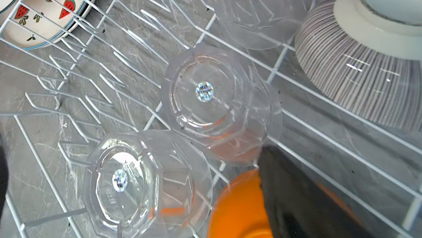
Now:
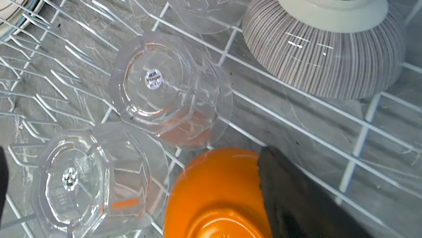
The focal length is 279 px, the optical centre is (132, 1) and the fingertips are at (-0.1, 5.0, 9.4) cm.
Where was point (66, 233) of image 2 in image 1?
[116, 232]
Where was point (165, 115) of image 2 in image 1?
[215, 128]
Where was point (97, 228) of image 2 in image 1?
[146, 231]
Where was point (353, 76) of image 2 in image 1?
out of view
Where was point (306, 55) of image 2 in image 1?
[368, 80]
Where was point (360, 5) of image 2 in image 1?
out of view
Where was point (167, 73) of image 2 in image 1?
[218, 87]
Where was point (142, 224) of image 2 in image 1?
[183, 234]
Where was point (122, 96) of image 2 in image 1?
[173, 105]
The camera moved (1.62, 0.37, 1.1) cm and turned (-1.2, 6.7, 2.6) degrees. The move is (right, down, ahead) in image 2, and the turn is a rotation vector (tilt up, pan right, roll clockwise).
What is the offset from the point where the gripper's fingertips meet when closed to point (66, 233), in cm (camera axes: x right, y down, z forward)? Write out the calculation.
Same point in image 1: (116, 232)
Lens distortion: small
Without the rotation = (116, 232) rotated by (1.2, -6.7, -2.6) degrees = (94, 226)
Parallax in x = 94 − 66 = 28 px
Pixels from centre = 94 − 132 = -38 px
Depth = (focal length × move right − pixels from centre × move ahead) / parallax = (279 × 1.62 − (-38) × 1.1) / 28 = (451.98 − (-41.8)) / 28 = 493.78 / 28 = 17.6 cm
Right of the camera ≈ -4.2 cm
Down from the camera ≈ 13.7 cm
From the fingertips = (right, down, depth) − fingertips = (-4.2, 13.7, 17.6) − (-0.1, 5.0, 9.4) = (-4.1, 8.7, 8.2) cm
Between the fingers? no
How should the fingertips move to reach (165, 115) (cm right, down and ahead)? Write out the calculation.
Same point in image 1: (215, 128)
Lens distortion: small
Without the rotation = (215, 128) rotated by (1.2, -6.7, -2.6) degrees = (185, 115)
Parallax in x = 185 − 165 = 20 px
Pixels from centre = 185 − 132 = 53 px
Depth = (focal length × move right − pixels from centre × move ahead) / parallax = (279 × 1.62 − 53 × 1.1) / 20 = (451.98 − 58.3) / 20 = 393.68 / 20 = 19.7 cm
Right of the camera ≈ 2.3 cm
Down from the camera ≈ 7.5 cm
From the fingertips = (right, down, depth) − fingertips = (2.3, 7.5, 19.7) − (-0.1, 5.0, 9.4) = (2.4, 2.5, 10.3) cm
Between the fingers? no
